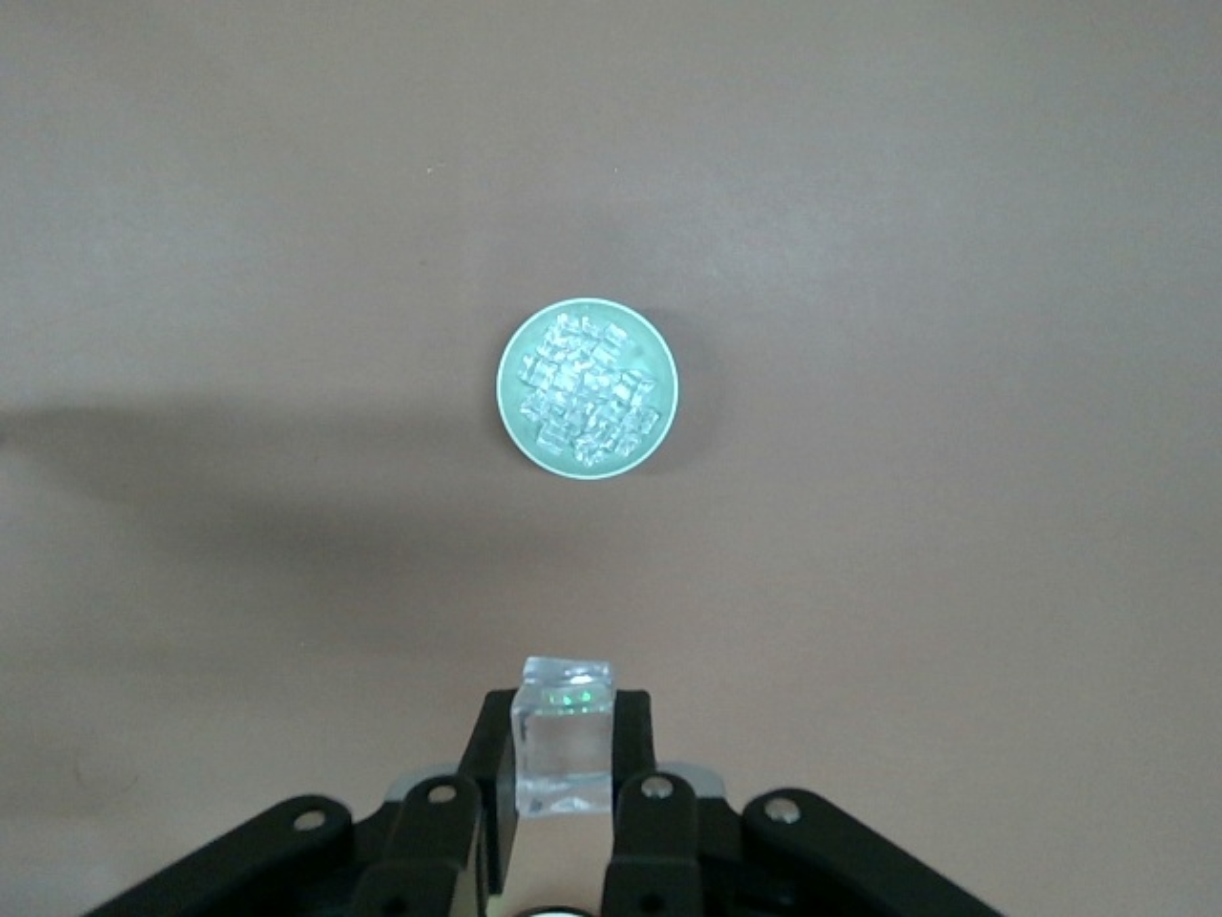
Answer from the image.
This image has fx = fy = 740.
- width (the pale green bowl at (652, 358)) (cm): 13.7
- the pale green bowl at (652, 358) camera range (cm): 57.2
